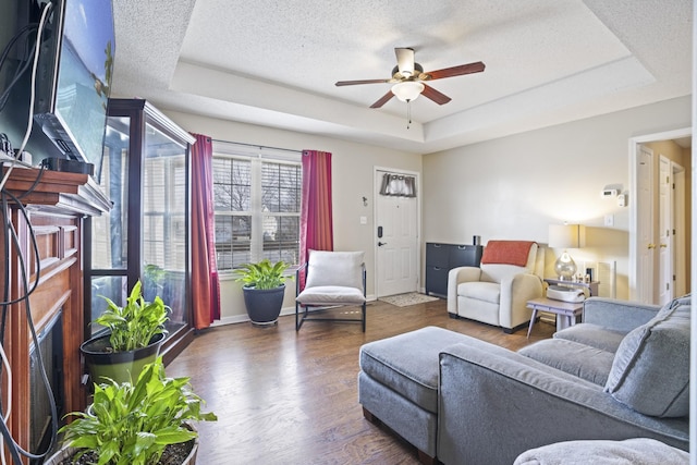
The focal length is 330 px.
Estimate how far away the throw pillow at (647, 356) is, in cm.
101.6
